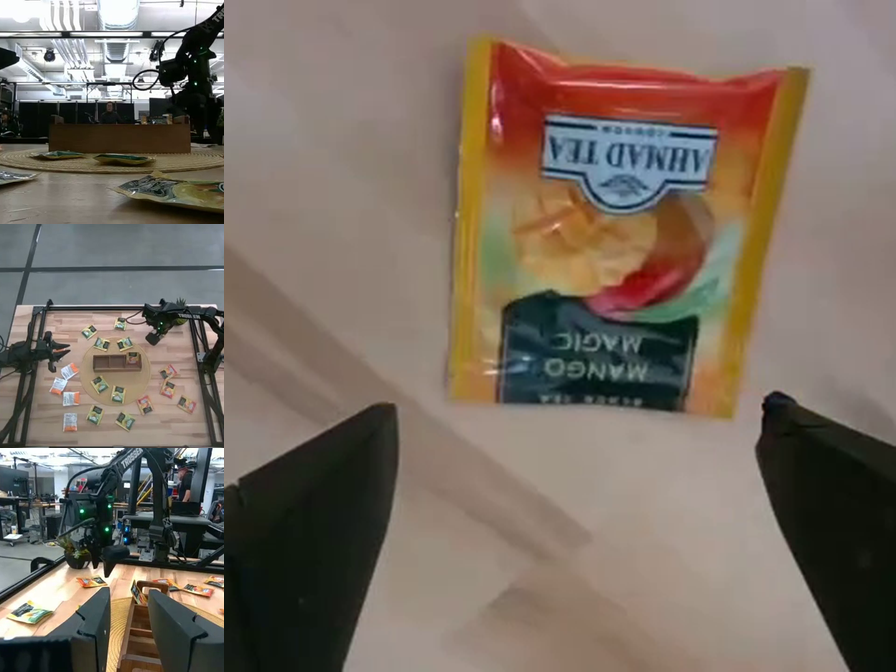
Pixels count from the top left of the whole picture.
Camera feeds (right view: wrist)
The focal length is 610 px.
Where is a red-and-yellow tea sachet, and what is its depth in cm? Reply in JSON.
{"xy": [616, 236], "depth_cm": 12.3}
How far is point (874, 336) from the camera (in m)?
0.14
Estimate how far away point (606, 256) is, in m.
0.13
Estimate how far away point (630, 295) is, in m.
0.13
